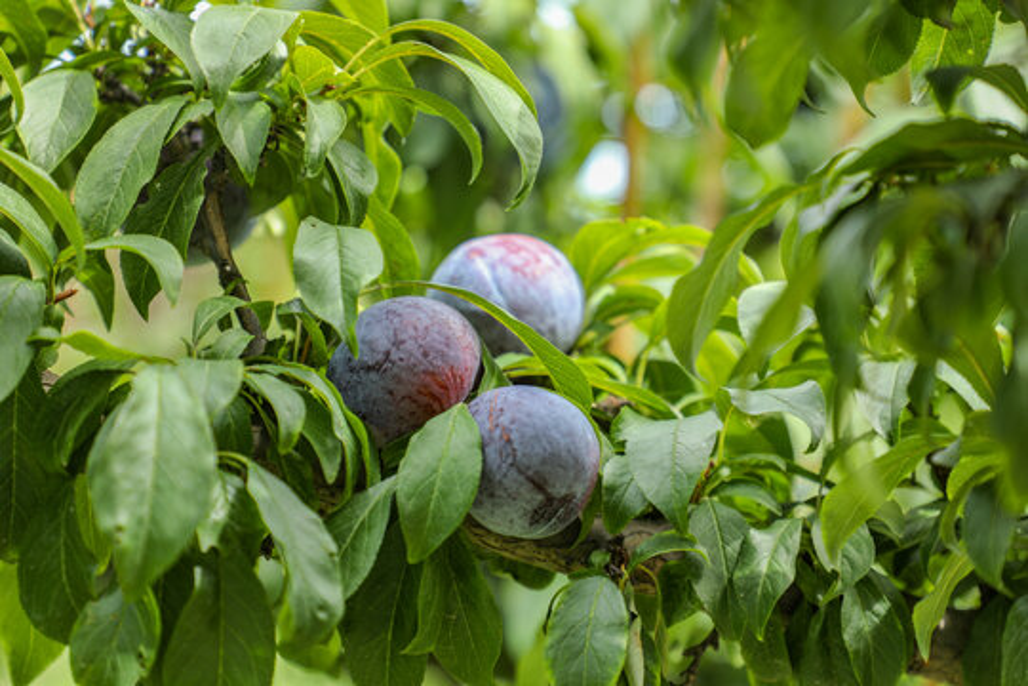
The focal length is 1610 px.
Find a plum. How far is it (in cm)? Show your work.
Position in the image: (514, 288)
Endpoints: (444, 260), (583, 315)
Apparent span = sqrt((583 - 444)^2 + (315 - 260)^2) = 149 px
Real span ≈ 6.1 cm
Distance = focal length * real span / apparent span = 1610 * 6.1 / 149 = 65.9 cm
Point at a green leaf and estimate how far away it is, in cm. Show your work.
Position in the image: (153, 475)
Endpoints: (136, 597), (166, 366)
Apparent span = sqrt((166 - 136)^2 + (597 - 366)^2) = 233 px
Real span ≈ 6.4 cm
Distance = focal length * real span / apparent span = 1610 * 6.4 / 233 = 44.2 cm
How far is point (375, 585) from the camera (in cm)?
54.8
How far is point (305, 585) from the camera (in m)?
0.461
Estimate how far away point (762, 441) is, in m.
0.646
